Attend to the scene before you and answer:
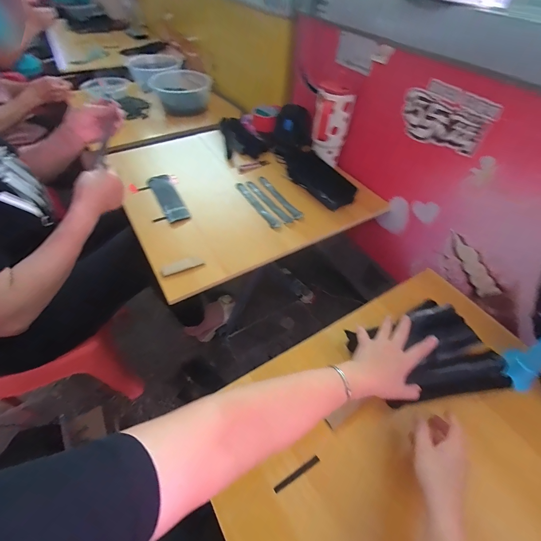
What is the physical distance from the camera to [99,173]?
1.794ft

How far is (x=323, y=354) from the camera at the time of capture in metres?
0.50

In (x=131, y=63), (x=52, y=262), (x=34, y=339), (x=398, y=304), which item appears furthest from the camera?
(x=131, y=63)

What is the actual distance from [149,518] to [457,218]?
0.72 meters

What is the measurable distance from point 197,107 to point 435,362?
1.35 metres

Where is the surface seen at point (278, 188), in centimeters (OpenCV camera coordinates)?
(2.2, -22.8, 78.9)

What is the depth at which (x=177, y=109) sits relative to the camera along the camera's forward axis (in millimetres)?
1245

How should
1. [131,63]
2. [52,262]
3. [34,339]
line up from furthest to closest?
[131,63] > [34,339] > [52,262]

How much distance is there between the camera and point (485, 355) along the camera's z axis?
48.1 centimetres

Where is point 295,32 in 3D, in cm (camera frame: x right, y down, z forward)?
(8.0, -77.5, 92.1)

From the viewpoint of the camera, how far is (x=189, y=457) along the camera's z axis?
0.25 m

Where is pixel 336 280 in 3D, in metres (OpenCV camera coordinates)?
(0.286, 0.041, 1.229)

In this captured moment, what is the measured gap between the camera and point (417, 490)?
414 millimetres

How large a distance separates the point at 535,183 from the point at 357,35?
1.918ft

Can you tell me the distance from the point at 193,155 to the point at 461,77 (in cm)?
68.9

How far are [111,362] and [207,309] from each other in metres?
0.38

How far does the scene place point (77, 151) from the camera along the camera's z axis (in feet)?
2.25

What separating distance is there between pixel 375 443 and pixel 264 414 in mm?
259

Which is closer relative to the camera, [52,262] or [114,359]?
[52,262]

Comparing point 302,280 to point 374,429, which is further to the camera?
point 302,280

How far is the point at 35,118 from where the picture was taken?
121.7 cm

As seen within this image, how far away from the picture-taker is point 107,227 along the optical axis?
0.64 m

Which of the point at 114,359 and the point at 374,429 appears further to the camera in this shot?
the point at 114,359
